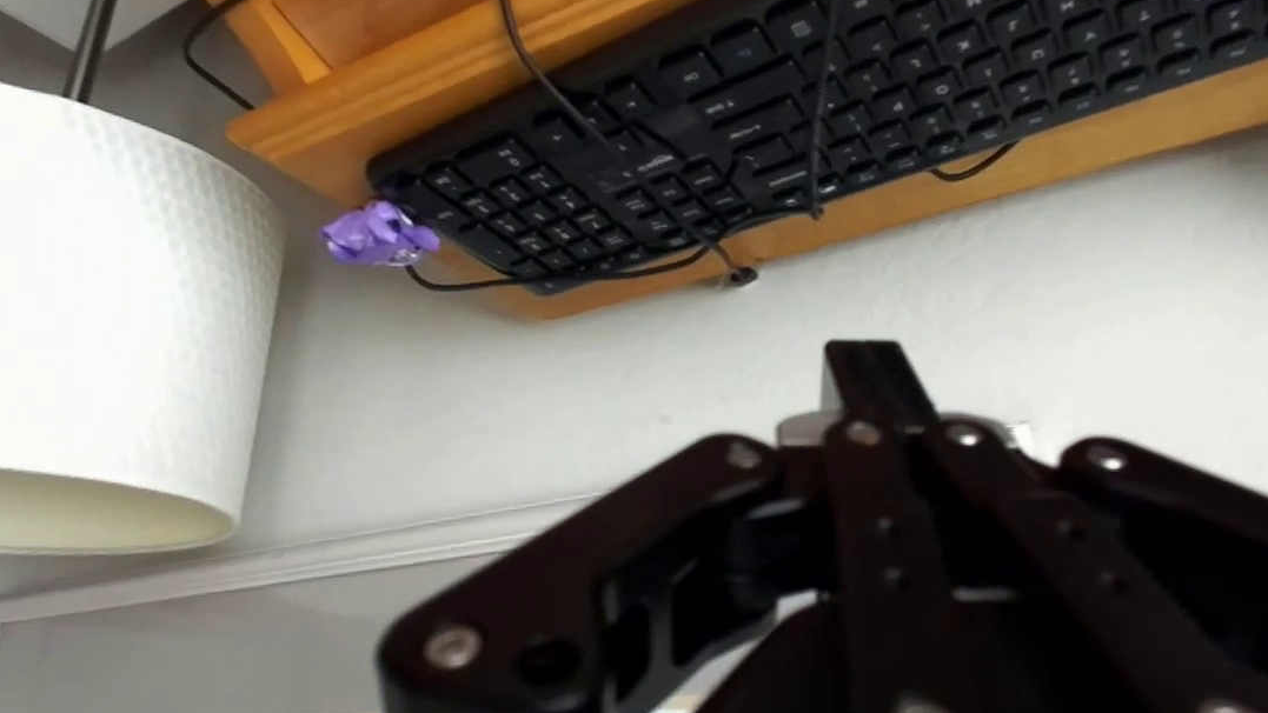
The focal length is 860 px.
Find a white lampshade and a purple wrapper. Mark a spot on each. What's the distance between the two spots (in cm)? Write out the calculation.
White lampshade: at (85, 314), depth ≈ 49.1 cm
Purple wrapper: at (377, 235), depth ≈ 41.1 cm
Gap in the image plane ≈ 19.9 cm
Depth gap = 49.1 − 41.1 = 8.0 cm
Distance = √(gap in the image plane² + depth gap²) = √(19.9² + 8.0²) = 21.4 cm
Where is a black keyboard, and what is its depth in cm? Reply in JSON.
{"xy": [767, 102], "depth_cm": 35.8}
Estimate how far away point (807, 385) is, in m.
0.525
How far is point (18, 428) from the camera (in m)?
0.448
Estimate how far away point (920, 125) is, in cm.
36.7
